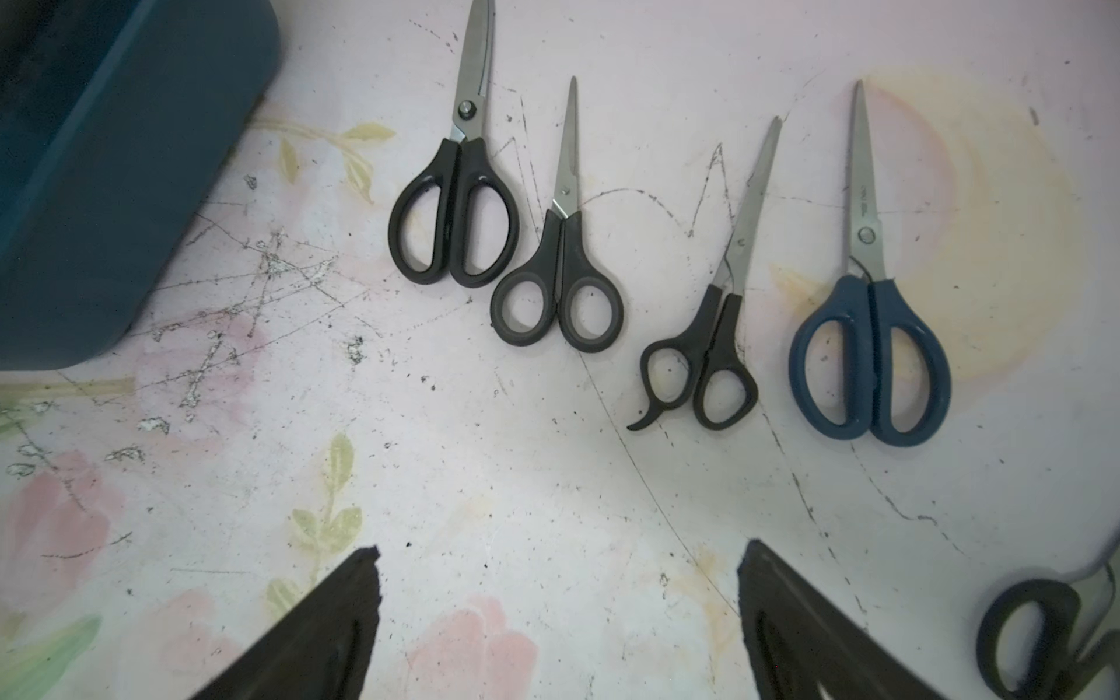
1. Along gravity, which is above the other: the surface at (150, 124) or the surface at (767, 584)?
the surface at (767, 584)
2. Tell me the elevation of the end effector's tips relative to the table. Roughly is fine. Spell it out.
ninety millimetres
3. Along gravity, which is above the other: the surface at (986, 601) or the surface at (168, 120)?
the surface at (168, 120)
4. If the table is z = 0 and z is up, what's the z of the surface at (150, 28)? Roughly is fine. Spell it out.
sixty-two millimetres
